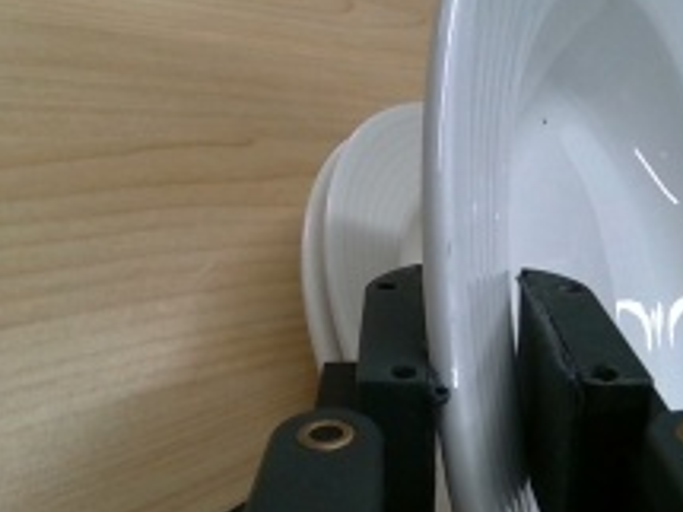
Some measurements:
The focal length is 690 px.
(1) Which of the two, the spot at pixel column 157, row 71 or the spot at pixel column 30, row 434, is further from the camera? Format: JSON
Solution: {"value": "spot at pixel column 157, row 71"}
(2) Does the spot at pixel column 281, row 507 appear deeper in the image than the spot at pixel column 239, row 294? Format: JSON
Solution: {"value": false}
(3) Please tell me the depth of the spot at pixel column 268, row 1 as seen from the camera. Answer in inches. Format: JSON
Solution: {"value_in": 12.4}
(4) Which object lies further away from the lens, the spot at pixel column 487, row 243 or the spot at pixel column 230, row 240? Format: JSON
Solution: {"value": "spot at pixel column 230, row 240"}
